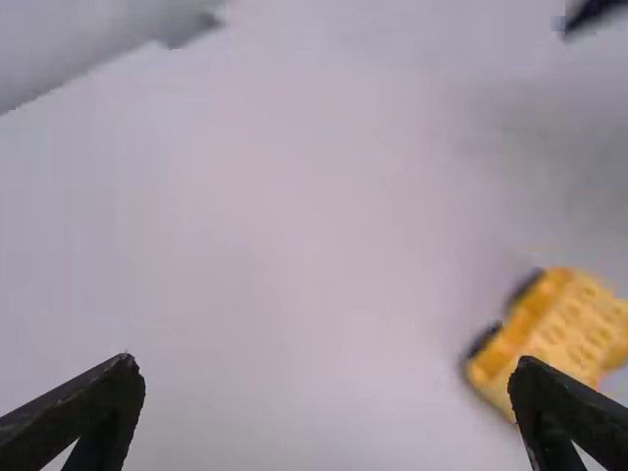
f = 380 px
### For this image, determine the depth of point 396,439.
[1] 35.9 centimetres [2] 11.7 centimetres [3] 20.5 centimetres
[3]

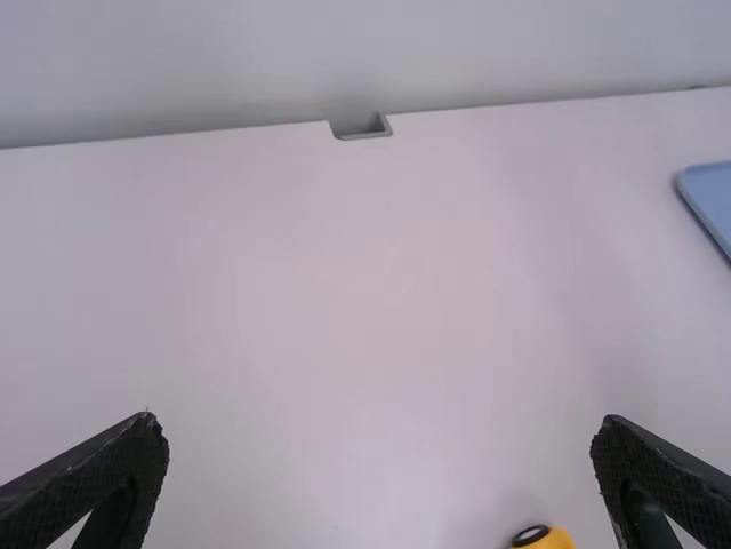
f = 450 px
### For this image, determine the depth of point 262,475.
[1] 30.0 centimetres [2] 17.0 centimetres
[1]

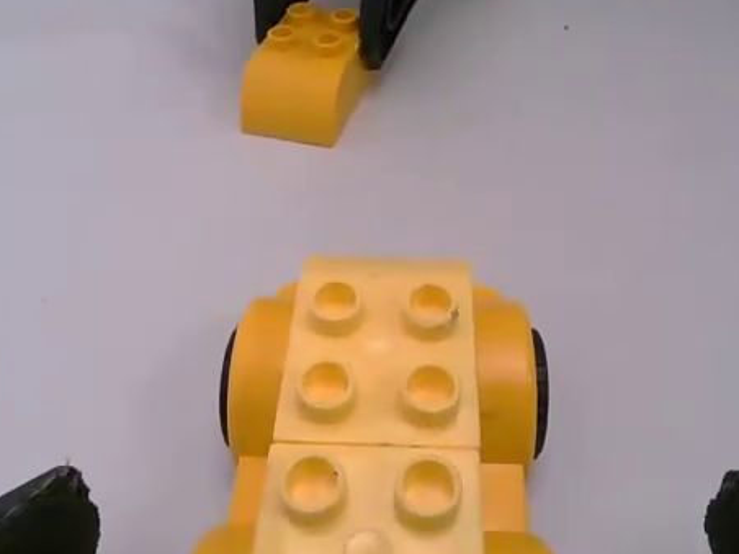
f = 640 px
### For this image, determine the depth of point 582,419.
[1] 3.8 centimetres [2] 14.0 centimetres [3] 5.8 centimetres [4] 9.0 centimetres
[2]

